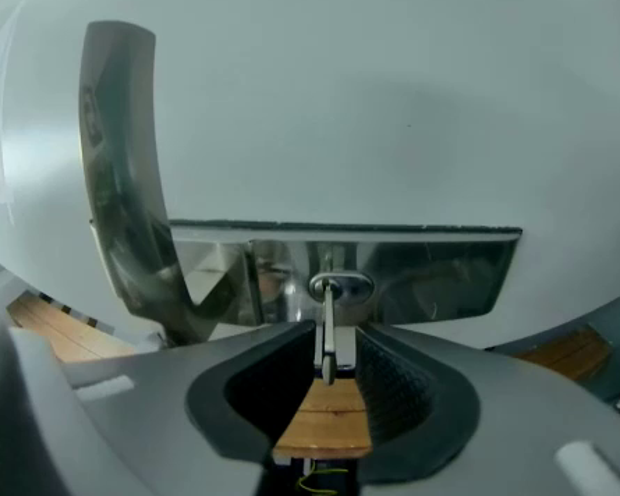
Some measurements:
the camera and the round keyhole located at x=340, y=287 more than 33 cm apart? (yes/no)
No

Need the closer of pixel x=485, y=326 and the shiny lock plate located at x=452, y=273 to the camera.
The shiny lock plate located at x=452, y=273, I think.

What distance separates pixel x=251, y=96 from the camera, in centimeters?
It's roughly 9.3 cm from the lens.

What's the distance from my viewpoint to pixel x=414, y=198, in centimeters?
It's 10.7 cm away.

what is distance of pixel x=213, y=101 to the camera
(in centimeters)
That's 9.5 cm.

